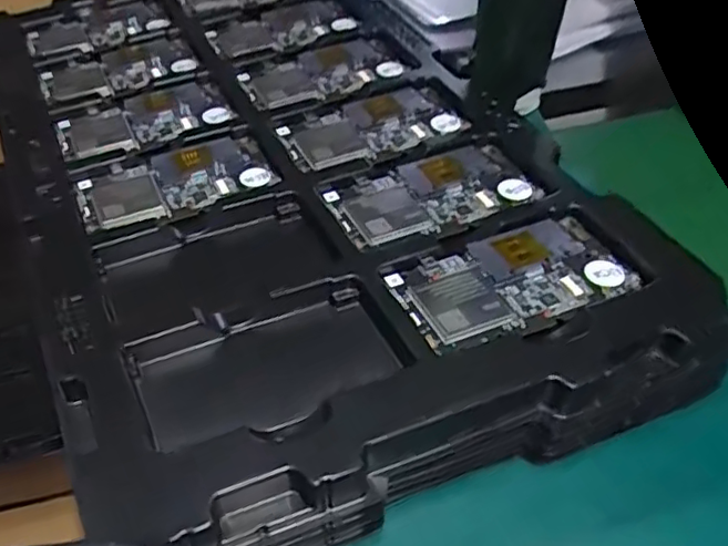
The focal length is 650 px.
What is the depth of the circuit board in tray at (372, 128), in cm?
46.1
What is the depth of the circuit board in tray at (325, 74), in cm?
51.0
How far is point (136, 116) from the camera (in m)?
0.474
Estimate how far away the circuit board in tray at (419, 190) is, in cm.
40.7
